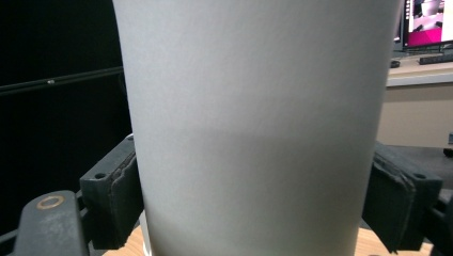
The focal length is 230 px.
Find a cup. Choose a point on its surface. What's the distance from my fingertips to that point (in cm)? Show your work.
Where the fingertips would meet: at (244, 141), depth ≈ 11.2 cm
Cup: at (256, 128), depth ≈ 5.1 cm
Forward = object depth − fingertip depth = 5.1 − 11.2 = -6.1 cm
Right of the fingertips ≈ -0.2 cm
Down from the fingertips ≈ -0.6 cm
Straight-line distance = √(forward² + right² + down²) = √((-6.1)² + (-0.2)² + (-0.6)²) = 6.1 cm
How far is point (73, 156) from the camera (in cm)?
124.7
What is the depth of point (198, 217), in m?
0.061
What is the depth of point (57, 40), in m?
1.114
